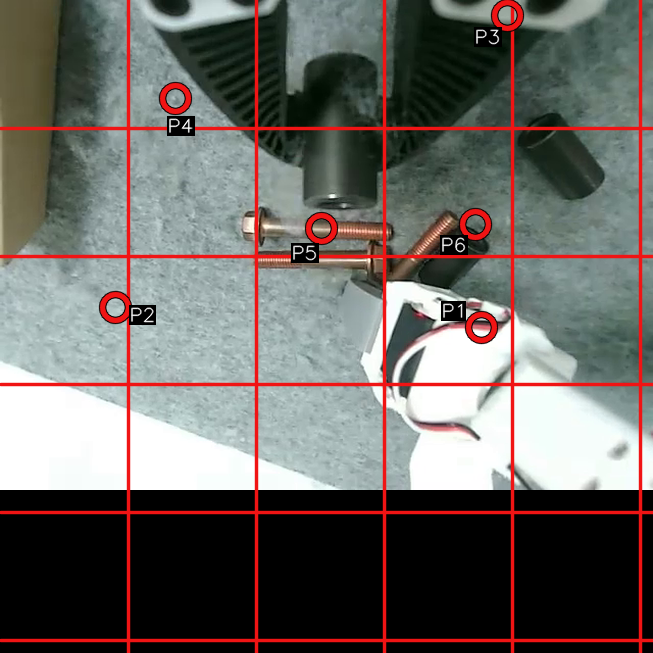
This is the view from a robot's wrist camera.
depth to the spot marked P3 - 7.1 centimetres.
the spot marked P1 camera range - 14.6 centimetres.
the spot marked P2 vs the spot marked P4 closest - The spot marked P4.
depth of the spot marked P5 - 23.4 centimetres.
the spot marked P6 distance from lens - 22.1 centimetres.
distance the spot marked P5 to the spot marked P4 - 9.2 centimetres.
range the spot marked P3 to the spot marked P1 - 10.0 centimetres.
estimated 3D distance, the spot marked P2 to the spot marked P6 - 24.6 centimetres.
